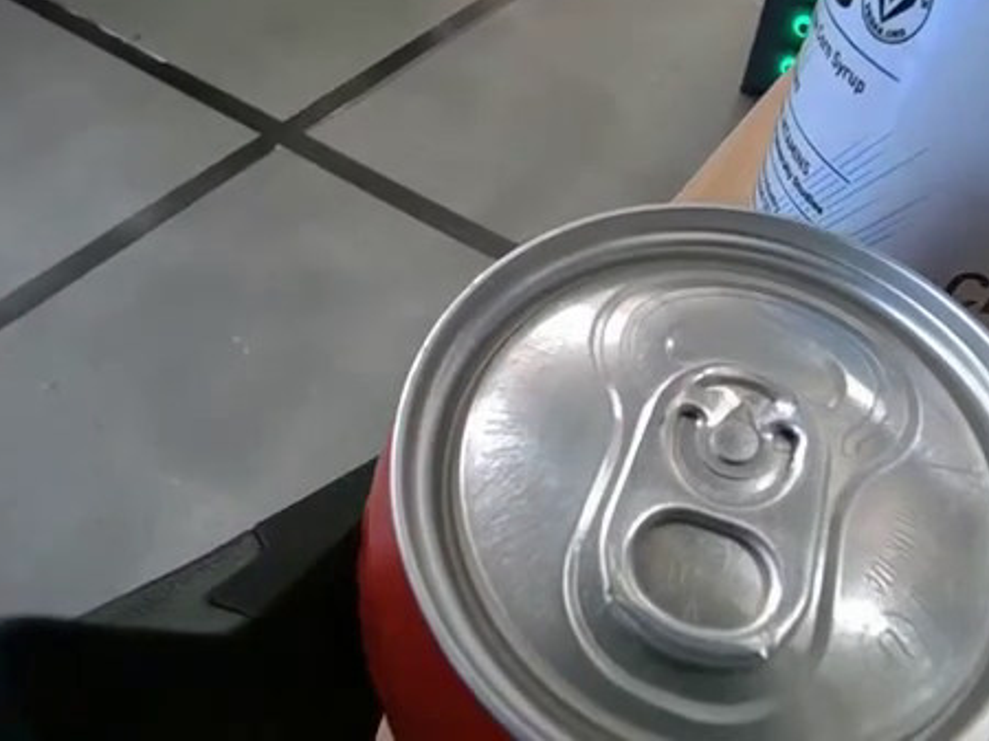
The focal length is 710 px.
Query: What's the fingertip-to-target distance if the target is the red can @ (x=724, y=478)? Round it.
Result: Around 5 centimeters.
